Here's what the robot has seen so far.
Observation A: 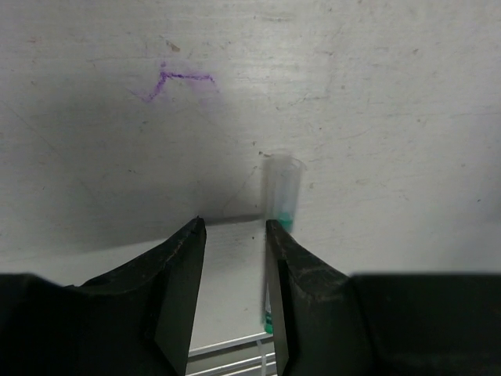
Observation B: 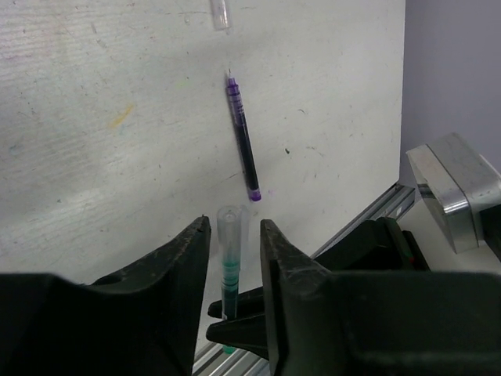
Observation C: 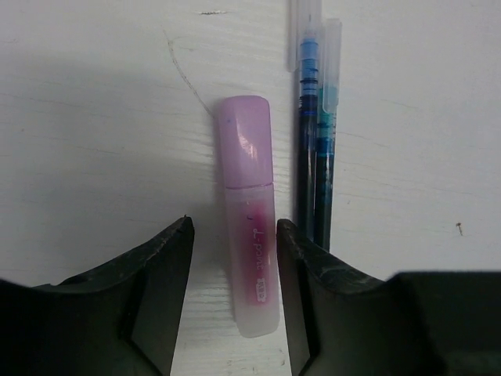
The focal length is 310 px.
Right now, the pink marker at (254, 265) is 2.2 centimeters from the gripper tips.
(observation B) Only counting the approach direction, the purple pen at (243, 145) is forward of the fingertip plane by 12.4 centimeters.
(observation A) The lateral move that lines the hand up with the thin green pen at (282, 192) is 2.4 centimeters to the right.
